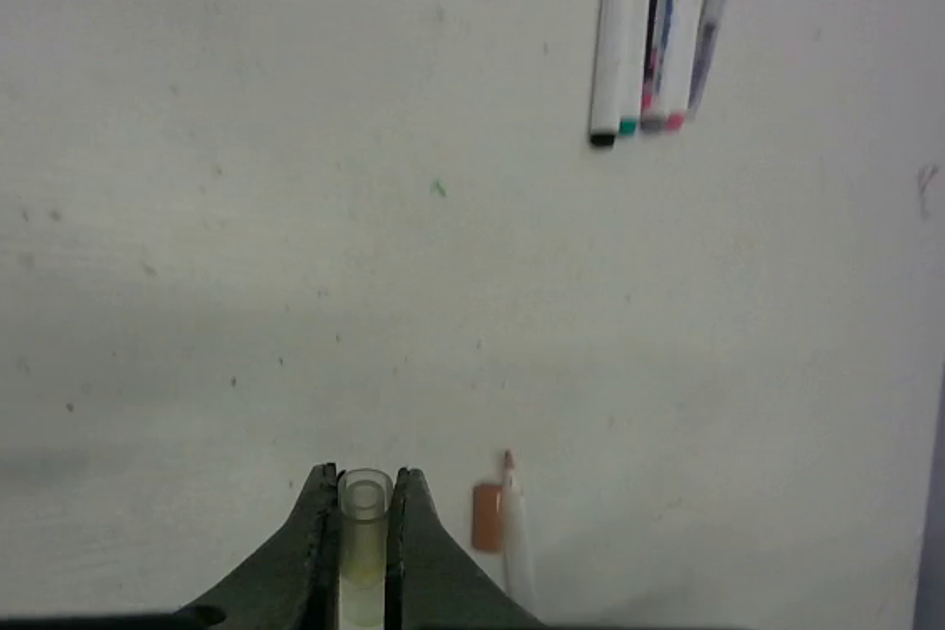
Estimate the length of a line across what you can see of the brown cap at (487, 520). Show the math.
Actual size ≈ 3.1 cm
Opposite edges: (487, 483), (487, 550)
Size in pixels = 550 - 483 = 67 px
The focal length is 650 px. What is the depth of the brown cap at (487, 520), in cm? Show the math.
Distance from the camera = focal length * actual size / size in pixels = 650 * 3.1 / 67 = 30.1 cm
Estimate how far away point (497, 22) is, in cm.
27.5
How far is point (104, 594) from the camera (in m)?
0.21
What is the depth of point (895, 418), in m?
0.55
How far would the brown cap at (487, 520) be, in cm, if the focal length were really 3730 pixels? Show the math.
Distance from the camera = focal length * actual size / size in pixels = 3730 * 3.1 / 67 = 172.6 cm
